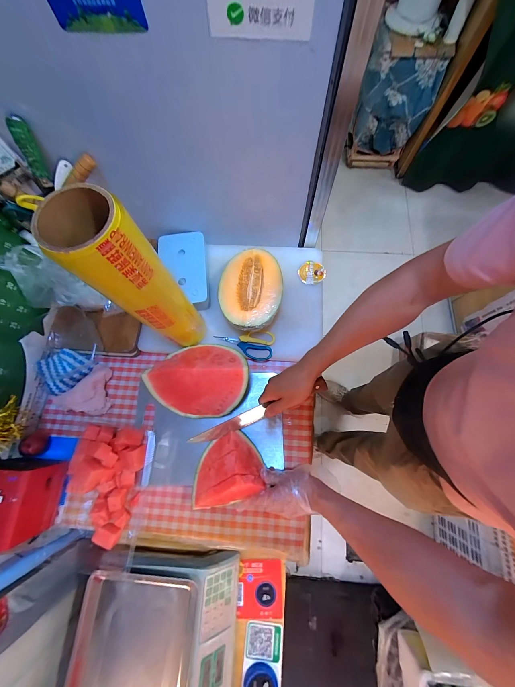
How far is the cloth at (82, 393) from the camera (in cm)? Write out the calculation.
Edge pixels: (51, 398), (109, 398)
Real size: about 13.5 cm
Size in the image = 109 - 51 = 58 px
Focal length: about 240 px
Depth = focal length * real size / size in the image = 240 * 13.5 / 58 = 55.9 cm
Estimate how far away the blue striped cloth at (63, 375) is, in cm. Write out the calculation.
Edge pixels: (44, 385), (90, 357)
Real size: about 12.9 cm
Size in the image = sqrt((90 - 44)^2 + (385 - 357)^2) = 54 px
Depth = focal length * real size / size in the image = 240 * 12.9 / 54 = 57.3 cm
